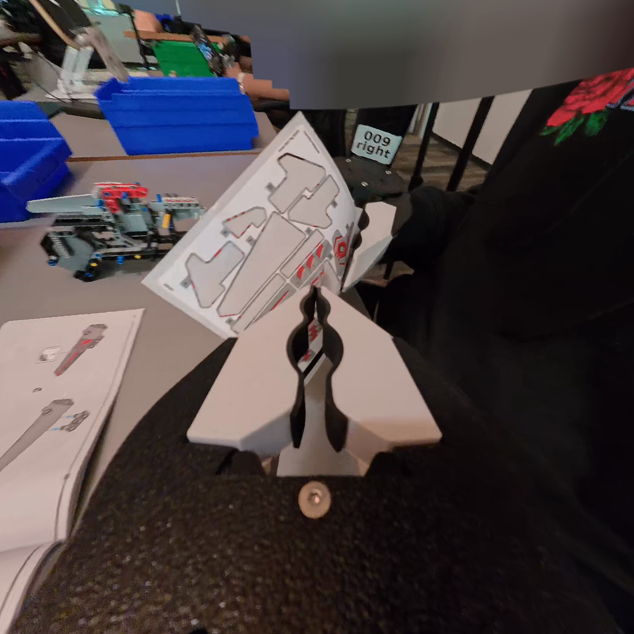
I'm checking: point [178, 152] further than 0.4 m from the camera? yes
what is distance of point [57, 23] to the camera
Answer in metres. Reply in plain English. Roughly 0.721 m.
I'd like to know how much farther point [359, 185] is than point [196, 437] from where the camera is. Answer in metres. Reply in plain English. That's about 0.166 m.
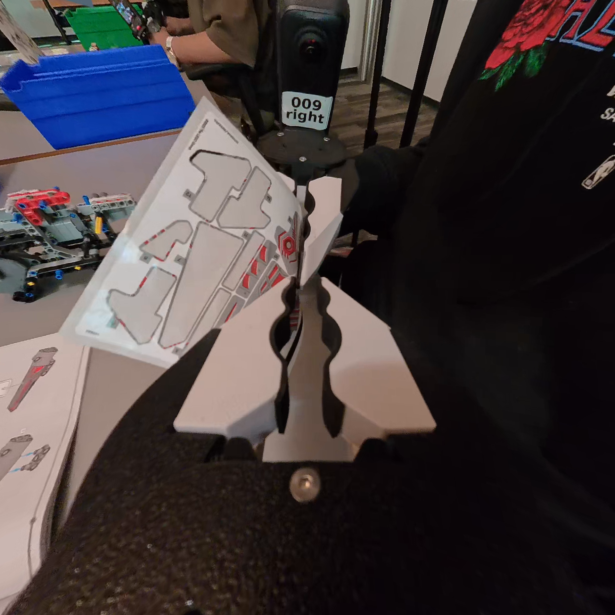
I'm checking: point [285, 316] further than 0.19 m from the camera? no
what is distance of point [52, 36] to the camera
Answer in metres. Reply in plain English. Roughly 4.120 m.
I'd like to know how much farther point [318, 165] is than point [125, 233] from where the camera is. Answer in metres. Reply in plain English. That's about 0.104 m.
